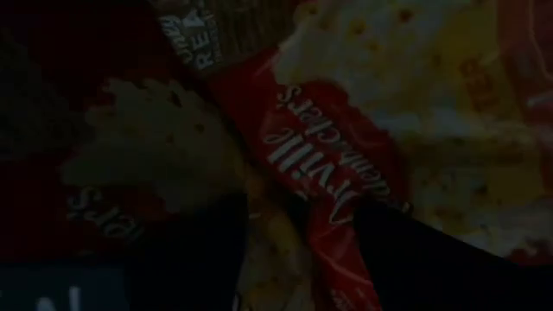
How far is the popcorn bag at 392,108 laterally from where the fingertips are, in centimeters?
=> right: 3
